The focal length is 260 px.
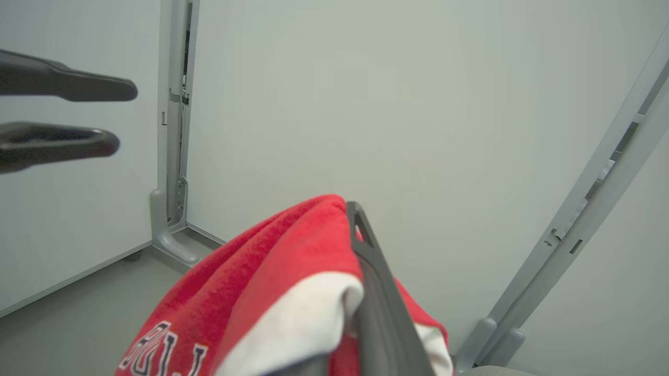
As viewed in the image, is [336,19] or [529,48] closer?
[529,48]

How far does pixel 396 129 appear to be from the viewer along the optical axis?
1.816 feet

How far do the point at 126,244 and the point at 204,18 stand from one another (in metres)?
0.609

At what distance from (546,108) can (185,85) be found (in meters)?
0.837

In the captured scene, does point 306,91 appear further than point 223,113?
No

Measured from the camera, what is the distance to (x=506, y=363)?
578 mm

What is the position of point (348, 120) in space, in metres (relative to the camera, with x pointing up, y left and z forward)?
(0.151, -0.033, 0.582)

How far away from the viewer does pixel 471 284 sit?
23.07 inches

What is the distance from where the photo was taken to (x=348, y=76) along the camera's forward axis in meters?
0.551

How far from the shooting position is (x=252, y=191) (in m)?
0.723

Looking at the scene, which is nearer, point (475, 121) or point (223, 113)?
point (475, 121)

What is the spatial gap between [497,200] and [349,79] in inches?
15.88

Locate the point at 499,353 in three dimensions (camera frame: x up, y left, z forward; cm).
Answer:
(-39.3, -39.0, 58.4)

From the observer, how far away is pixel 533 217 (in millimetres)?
512

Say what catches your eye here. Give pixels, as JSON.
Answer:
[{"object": "cloth", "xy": [272, 261]}]

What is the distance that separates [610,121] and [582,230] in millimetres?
210

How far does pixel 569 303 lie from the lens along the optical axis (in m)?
0.523

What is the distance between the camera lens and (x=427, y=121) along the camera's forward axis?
0.529 meters
